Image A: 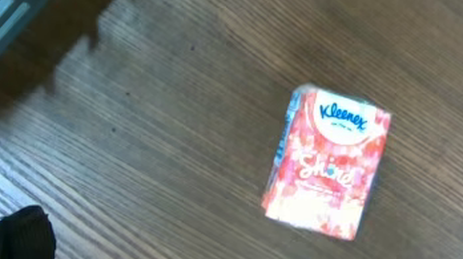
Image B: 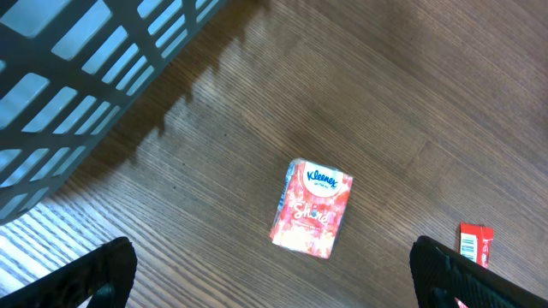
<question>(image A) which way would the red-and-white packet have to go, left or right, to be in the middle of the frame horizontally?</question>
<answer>Left.</answer>
